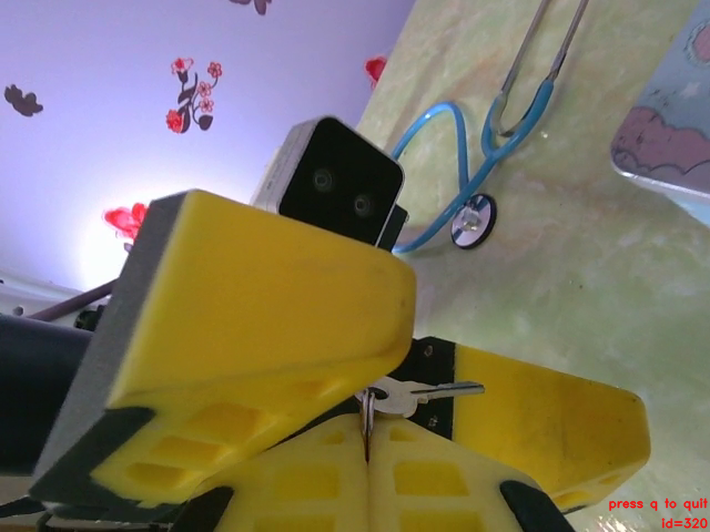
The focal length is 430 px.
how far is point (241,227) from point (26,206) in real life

0.718 metres

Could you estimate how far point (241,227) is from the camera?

0.059 metres

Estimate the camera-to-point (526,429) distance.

0.119 metres

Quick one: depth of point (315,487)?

0.064 metres

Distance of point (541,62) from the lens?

0.331 metres

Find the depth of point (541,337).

0.257 metres

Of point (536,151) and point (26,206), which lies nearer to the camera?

point (536,151)

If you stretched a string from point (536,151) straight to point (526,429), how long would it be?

0.242 metres

